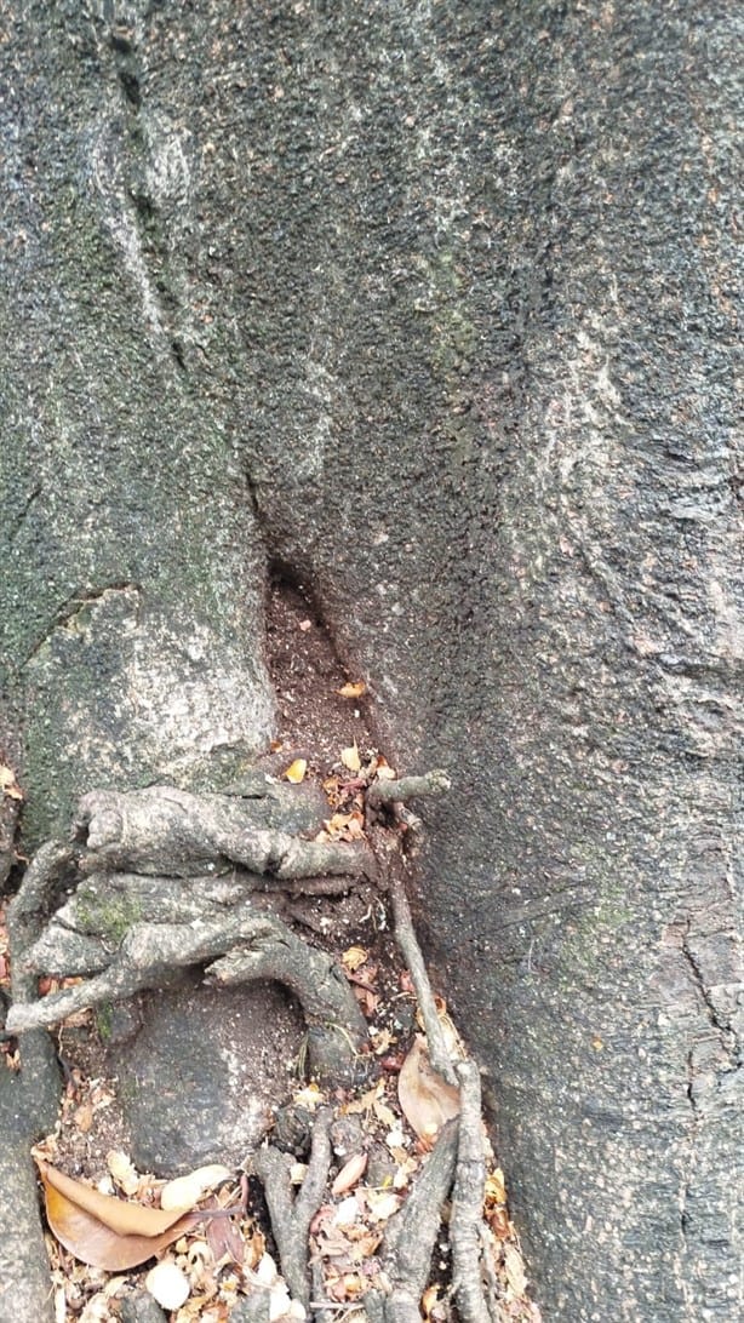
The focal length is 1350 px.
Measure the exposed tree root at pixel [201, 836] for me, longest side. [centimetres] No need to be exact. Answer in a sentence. The longest visible dimension of the exposed tree root at pixel [201, 836] is 19 centimetres.
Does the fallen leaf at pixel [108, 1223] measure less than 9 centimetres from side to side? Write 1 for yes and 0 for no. 1
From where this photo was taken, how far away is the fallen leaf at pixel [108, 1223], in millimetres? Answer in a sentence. Measured from the camera, the fallen leaf at pixel [108, 1223] is 901 millimetres away.
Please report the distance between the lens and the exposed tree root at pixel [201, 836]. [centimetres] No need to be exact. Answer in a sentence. From the viewpoint of this photo, the exposed tree root at pixel [201, 836] is 87 centimetres away.
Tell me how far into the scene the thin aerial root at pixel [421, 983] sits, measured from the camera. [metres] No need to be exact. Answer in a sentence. The camera is separated from the thin aerial root at pixel [421, 983] by 0.90 metres.
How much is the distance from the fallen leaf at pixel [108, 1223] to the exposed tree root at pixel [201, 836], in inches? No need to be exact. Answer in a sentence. The distance from the fallen leaf at pixel [108, 1223] to the exposed tree root at pixel [201, 836] is 11 inches.
